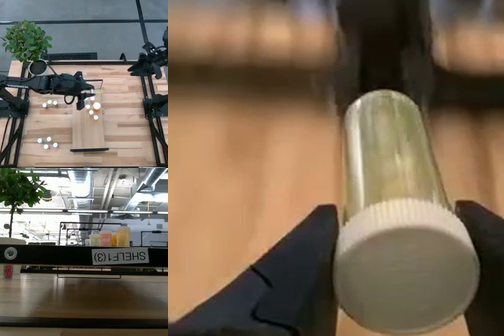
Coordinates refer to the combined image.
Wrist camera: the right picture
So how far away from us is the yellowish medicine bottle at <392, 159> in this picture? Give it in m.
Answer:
0.103 m
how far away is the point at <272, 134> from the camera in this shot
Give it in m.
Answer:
0.574 m
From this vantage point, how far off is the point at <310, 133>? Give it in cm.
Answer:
57.6 cm
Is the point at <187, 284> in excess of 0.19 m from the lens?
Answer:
yes
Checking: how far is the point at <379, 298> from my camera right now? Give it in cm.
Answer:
8.8 cm
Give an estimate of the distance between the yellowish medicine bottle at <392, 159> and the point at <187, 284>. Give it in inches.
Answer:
15.5 in
